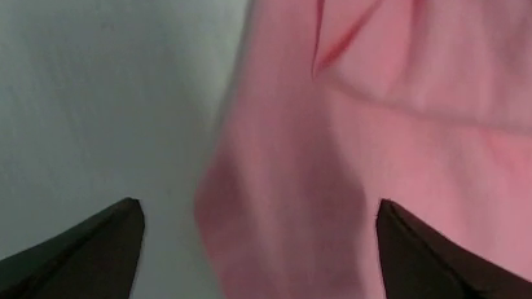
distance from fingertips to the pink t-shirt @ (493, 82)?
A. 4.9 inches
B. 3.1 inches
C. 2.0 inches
B

